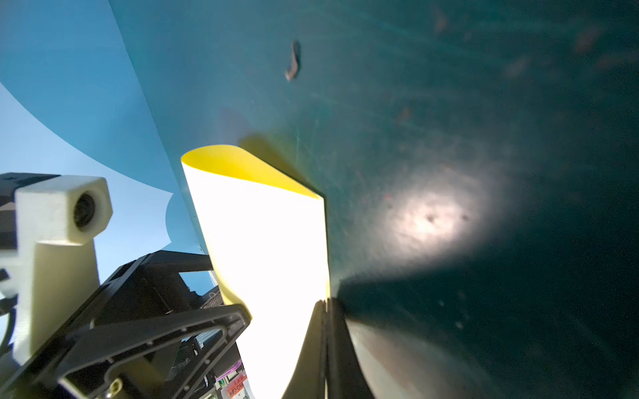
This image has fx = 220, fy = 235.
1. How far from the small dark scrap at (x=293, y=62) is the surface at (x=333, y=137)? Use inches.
roughly 0.9 inches
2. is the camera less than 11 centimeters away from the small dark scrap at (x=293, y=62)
yes
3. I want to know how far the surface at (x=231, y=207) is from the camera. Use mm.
roughly 101 millimeters
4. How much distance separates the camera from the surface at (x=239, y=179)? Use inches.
roughly 3.6 inches
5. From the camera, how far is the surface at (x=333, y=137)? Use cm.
roughly 6.0 centimeters
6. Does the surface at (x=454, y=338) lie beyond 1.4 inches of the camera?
yes
